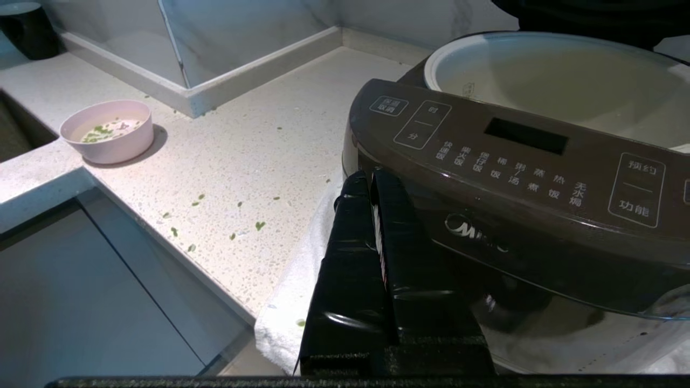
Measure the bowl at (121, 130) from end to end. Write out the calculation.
Physical span ≈ 12.1 cm
Endpoints: (66, 141), (152, 124)
Span in pixels = sqrt((152 - 66)^2 + (141 - 124)^2) = 88 px
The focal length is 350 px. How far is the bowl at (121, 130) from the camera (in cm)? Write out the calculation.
Distance = focal length * physical span / span in pixels = 350 * 12.1 / 88 = 48.1 cm
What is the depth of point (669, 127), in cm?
31.4
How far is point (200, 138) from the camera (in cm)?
56.2
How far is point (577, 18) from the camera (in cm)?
38.1
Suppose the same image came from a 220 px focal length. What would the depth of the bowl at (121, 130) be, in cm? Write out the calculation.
Distance = focal length * physical span / span in pixels = 220 * 12.1 / 88 = 30.2 cm
